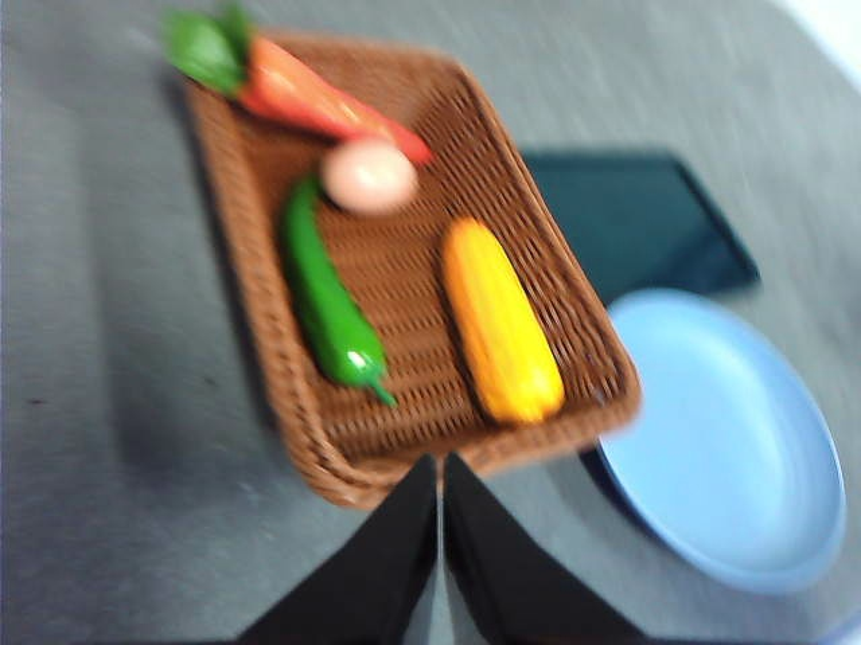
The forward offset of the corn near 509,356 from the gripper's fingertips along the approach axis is 200 mm.
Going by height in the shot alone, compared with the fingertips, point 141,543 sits lower.
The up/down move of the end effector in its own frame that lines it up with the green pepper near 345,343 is 46 mm down.
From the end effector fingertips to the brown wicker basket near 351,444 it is 201 mm.
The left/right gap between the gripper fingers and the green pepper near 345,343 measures 49 mm to the left.
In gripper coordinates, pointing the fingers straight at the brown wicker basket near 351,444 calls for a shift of 47 mm to the left and 98 mm down.
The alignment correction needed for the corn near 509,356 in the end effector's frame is 36 mm to the right and 62 mm down.
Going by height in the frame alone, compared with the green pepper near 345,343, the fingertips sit lower.
